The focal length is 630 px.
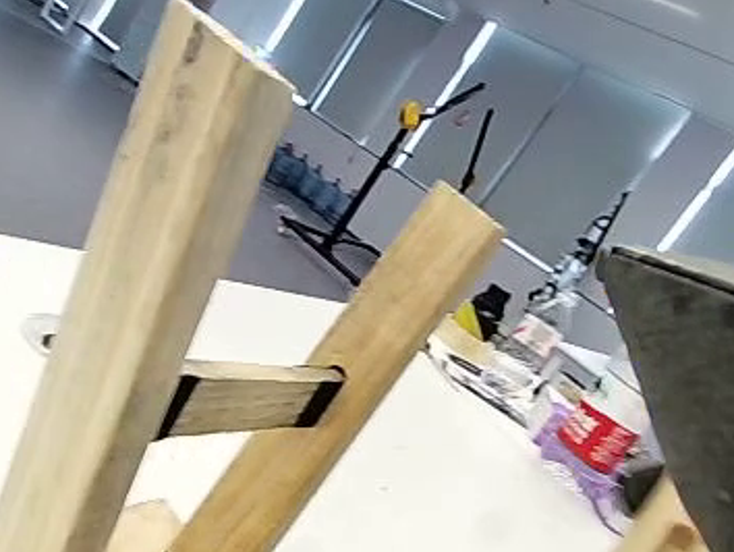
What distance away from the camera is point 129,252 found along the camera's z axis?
0.16 m

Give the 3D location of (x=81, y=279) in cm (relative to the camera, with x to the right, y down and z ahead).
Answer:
(-8.0, 0.1, 17.1)

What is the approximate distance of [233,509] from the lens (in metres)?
0.28

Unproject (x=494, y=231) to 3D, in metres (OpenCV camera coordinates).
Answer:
(0.049, -0.018, 0.249)

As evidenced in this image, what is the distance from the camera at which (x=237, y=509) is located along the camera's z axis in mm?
283

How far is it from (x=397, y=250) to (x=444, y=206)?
2.7 cm

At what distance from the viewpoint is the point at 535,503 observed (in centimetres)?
80.2

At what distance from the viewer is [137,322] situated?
157mm

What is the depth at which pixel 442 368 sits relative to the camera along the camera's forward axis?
104.6cm

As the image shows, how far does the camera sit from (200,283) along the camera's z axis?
0.521ft

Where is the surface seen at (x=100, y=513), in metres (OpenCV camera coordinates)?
(-0.077, 0.068, 0.181)

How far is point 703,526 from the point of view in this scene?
0.261 feet

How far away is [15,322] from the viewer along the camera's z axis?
413mm
